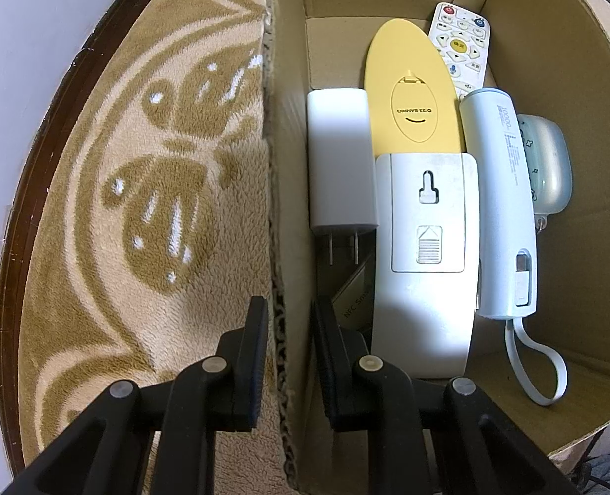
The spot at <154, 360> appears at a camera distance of 17.5 centimetres.
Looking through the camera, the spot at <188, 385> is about 6.8 centimetres away.
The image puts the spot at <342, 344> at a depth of 8.9 centimetres.
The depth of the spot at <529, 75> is 12.2 centimetres.
